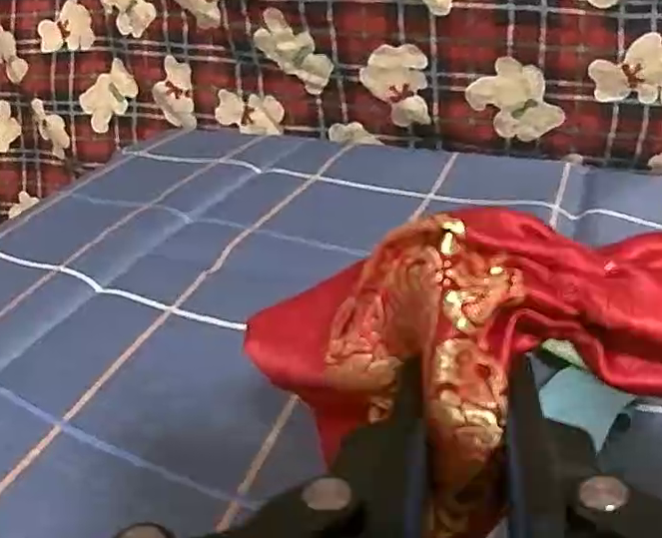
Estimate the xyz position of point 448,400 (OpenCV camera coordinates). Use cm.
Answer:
(1.9, 2.2, 9.9)

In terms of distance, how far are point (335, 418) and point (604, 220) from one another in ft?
1.015

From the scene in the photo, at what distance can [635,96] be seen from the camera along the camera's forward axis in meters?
0.407

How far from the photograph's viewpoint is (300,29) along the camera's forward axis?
18.86 inches

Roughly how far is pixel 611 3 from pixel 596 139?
0.112 meters

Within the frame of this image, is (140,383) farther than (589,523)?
Yes

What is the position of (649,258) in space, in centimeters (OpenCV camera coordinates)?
(6.3, -0.2, 11.0)

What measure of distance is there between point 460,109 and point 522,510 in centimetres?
43.0

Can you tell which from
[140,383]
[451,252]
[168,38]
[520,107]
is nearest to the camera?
[451,252]

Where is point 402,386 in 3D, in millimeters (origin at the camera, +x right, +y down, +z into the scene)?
(12, 21, 107)

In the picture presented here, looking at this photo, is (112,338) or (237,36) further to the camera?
(237,36)

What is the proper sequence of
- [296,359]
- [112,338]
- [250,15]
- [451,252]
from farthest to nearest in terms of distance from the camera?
[250,15], [112,338], [296,359], [451,252]

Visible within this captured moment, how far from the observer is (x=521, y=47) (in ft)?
1.366

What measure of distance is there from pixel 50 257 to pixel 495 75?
0.346 m

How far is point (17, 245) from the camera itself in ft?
1.251

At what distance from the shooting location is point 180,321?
11.90 inches

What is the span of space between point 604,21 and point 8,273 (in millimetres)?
442

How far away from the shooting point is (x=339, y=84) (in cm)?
50.3

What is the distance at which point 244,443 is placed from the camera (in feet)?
0.756

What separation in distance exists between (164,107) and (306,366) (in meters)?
0.530

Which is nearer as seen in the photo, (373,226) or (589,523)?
(589,523)

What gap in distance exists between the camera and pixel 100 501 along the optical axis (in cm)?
20.5

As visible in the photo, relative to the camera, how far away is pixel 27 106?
653mm
